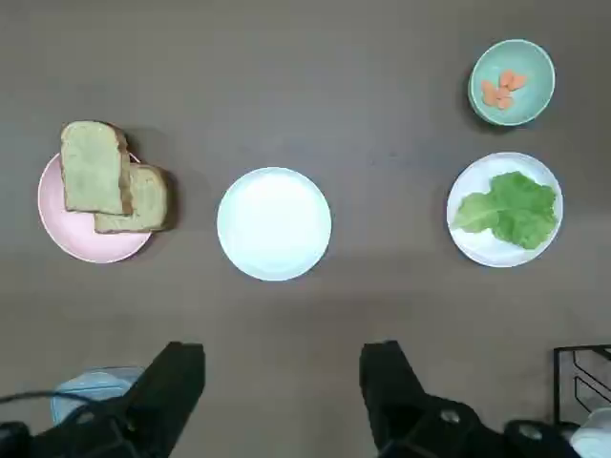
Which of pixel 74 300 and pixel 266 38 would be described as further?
pixel 74 300

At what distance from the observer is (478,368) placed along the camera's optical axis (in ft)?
2.096

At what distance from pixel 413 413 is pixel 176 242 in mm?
589

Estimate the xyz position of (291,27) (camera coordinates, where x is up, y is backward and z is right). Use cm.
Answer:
(32.6, -58.0, -2.6)

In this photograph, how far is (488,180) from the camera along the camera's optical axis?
59.2cm

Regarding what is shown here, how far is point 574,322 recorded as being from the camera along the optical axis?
2.047 ft

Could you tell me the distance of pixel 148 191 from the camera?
1.859 feet

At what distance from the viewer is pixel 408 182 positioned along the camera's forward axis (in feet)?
1.979

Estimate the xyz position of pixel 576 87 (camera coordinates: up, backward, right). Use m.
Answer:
(0.230, -0.577, 0.422)

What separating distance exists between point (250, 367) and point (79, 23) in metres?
0.637

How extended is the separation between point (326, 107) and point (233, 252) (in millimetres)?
280

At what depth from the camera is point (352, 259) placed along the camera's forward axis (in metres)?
0.621

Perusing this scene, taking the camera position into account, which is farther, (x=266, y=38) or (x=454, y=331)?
(x=454, y=331)

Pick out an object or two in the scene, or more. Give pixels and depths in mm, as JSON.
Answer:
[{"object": "empty white plate", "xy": [274, 224], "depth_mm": 611}, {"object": "pink plate", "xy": [57, 230], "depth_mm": 607}, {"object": "lettuce leaf", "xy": [511, 206], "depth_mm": 589}]

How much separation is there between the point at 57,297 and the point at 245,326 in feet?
1.107

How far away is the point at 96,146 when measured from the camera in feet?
1.844

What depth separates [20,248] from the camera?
2.091 ft
